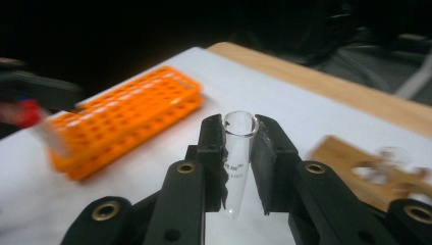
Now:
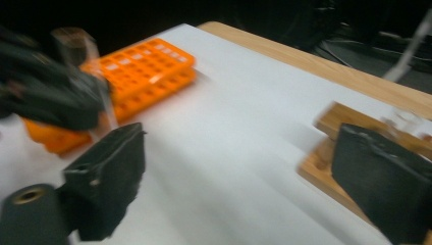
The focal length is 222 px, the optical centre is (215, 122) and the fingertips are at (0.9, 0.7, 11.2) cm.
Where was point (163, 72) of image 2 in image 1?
[172, 100]
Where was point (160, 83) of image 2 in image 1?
[168, 111]
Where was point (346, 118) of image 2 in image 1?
[339, 153]
